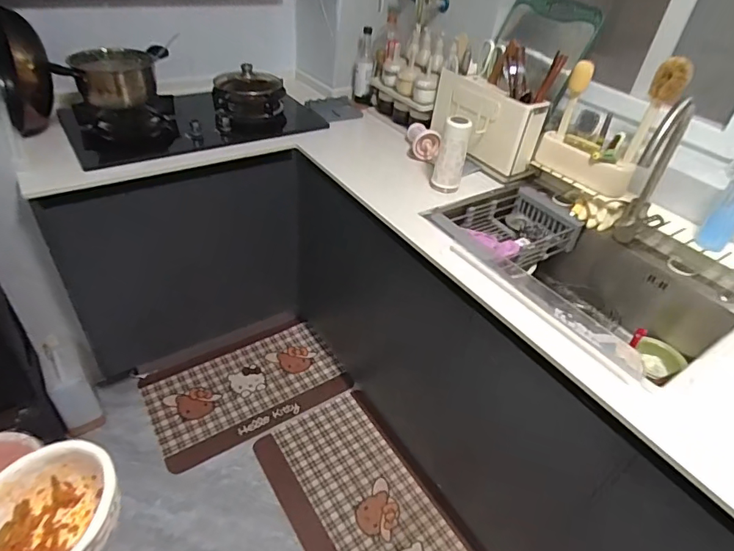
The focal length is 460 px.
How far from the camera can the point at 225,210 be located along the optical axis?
175.1 centimetres

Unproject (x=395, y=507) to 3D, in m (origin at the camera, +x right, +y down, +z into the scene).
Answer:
(0.091, 0.743, 1.486)

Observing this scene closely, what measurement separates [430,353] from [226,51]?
1.390 meters

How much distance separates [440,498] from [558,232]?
930 mm

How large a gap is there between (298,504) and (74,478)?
1147mm

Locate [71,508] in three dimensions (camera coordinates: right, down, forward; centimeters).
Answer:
(-27.6, 21.8, 43.4)

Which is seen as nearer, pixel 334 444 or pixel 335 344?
pixel 334 444

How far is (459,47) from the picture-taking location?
138.4cm

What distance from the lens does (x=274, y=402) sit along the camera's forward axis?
5.782 feet

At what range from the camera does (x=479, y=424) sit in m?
1.494

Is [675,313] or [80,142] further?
[80,142]

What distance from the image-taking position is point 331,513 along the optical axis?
4.766 ft

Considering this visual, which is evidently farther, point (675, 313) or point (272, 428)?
point (272, 428)

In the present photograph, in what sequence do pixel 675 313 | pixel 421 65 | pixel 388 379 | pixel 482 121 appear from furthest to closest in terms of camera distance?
pixel 388 379 → pixel 421 65 → pixel 482 121 → pixel 675 313

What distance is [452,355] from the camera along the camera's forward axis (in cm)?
161.3

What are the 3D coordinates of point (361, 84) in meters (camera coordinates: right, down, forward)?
(-0.022, -0.730, 1.778)

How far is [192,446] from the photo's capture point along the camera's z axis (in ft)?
5.205

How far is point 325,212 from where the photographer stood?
1.702m

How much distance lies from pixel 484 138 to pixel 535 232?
1.073 feet

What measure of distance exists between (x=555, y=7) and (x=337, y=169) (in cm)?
85.7

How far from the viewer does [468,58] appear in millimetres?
1389

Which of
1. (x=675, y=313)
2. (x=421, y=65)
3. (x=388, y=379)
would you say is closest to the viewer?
(x=675, y=313)

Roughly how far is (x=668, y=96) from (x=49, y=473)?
1342 mm
